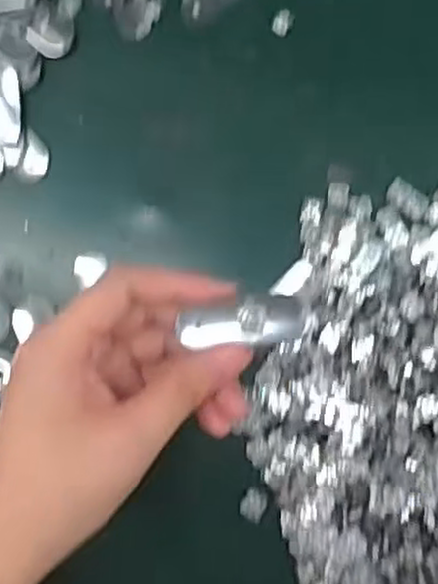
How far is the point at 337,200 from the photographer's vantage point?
0.35 meters

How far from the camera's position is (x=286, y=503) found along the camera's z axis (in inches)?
13.64

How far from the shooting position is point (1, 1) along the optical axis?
14.11 inches

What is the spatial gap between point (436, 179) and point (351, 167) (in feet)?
0.14

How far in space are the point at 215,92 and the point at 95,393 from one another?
17.3 centimetres

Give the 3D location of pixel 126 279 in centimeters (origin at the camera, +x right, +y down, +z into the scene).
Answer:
(-3.4, -0.6, 27.1)

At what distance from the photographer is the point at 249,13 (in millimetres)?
361

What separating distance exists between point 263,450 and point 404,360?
7.8 cm

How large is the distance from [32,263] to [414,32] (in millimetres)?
227

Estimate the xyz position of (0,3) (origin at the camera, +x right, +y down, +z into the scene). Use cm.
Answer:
(-11.4, -15.0, 35.8)

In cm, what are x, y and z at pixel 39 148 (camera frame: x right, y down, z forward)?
(-9.1, -7.3, 35.7)

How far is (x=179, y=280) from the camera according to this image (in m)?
0.28

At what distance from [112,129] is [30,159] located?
44 millimetres

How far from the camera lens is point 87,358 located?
0.27 metres

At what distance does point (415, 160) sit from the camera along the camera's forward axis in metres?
0.35

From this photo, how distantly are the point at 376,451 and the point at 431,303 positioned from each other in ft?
0.24

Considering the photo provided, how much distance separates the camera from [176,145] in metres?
0.36

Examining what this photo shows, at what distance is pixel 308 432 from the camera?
13.65 inches
